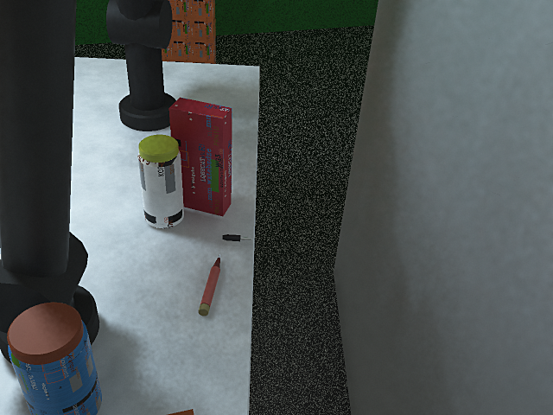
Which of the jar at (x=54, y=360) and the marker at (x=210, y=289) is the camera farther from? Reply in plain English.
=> Comparing how far the jar at (x=54, y=360) and the marker at (x=210, y=289) are from the camera, the farther is the marker.
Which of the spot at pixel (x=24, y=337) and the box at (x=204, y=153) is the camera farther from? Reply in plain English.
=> Comparing how far the spot at pixel (x=24, y=337) and the box at (x=204, y=153) are from the camera, the farther is the box at (x=204, y=153).
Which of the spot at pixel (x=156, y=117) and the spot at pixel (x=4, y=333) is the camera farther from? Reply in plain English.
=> Comparing how far the spot at pixel (x=156, y=117) and the spot at pixel (x=4, y=333) are from the camera, the farther is the spot at pixel (x=156, y=117).
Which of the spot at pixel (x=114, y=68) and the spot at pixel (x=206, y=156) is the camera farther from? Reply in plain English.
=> Comparing how far the spot at pixel (x=114, y=68) and the spot at pixel (x=206, y=156) are from the camera, the farther is the spot at pixel (x=114, y=68).
